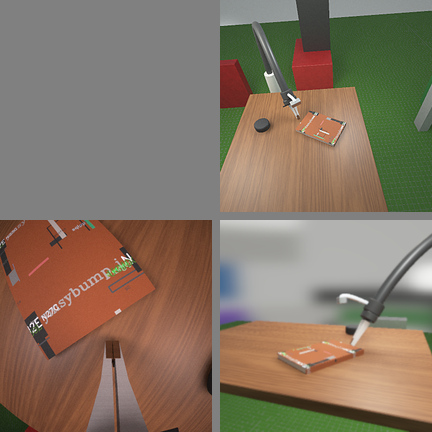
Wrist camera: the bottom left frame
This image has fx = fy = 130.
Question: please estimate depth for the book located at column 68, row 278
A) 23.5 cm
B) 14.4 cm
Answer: B)

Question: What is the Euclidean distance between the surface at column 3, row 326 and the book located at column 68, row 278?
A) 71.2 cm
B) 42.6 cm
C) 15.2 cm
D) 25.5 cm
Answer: C)

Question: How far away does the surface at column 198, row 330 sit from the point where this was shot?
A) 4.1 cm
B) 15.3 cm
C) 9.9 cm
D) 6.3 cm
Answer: B)

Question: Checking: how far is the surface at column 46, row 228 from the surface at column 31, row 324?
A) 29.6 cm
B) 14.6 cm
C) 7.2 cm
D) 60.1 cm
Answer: B)

